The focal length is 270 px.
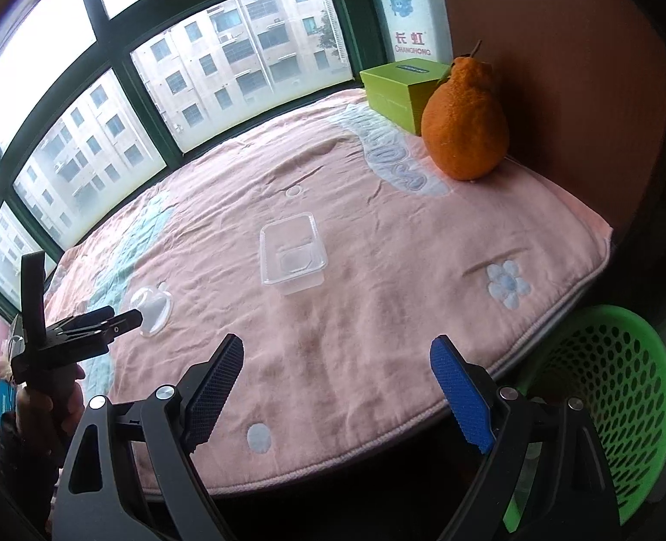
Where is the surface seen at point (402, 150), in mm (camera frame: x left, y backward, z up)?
(-101, -350, 175)

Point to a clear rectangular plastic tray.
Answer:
(293,257)

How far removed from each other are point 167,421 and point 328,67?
2.769ft

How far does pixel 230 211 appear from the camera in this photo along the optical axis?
36.7 cm

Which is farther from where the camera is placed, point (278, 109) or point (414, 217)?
point (278, 109)

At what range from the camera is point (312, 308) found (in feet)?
0.748

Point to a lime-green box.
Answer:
(399, 93)

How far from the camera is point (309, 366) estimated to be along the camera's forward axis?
0.194 metres

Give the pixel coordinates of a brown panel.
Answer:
(571, 95)

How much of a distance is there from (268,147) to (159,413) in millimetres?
525

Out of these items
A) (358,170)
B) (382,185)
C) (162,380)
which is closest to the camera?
(162,380)

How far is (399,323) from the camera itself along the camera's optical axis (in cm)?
19.7

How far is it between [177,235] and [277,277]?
24.2cm

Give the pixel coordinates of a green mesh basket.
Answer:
(610, 401)

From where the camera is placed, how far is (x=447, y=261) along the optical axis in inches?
8.55

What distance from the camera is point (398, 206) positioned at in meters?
0.277

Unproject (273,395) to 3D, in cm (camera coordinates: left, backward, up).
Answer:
(4.6, -18.7, -9.7)

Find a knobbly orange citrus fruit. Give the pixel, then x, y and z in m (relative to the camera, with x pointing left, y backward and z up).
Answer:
(463, 121), at (-0.132, -0.215, 0.150)

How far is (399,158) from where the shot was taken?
0.340 metres

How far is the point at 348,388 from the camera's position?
175 millimetres

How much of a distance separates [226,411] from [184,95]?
0.739m

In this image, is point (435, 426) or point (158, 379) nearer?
point (435, 426)
